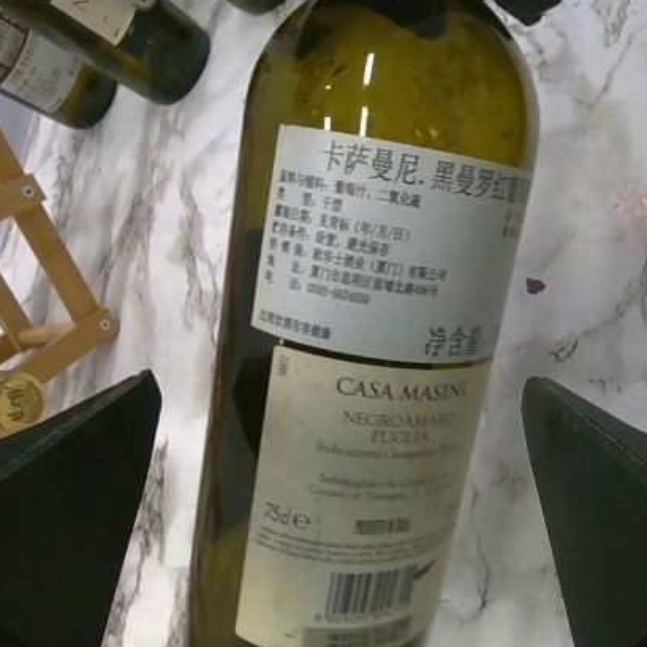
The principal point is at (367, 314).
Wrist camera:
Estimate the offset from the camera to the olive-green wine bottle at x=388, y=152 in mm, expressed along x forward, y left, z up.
(124, -4, 32)
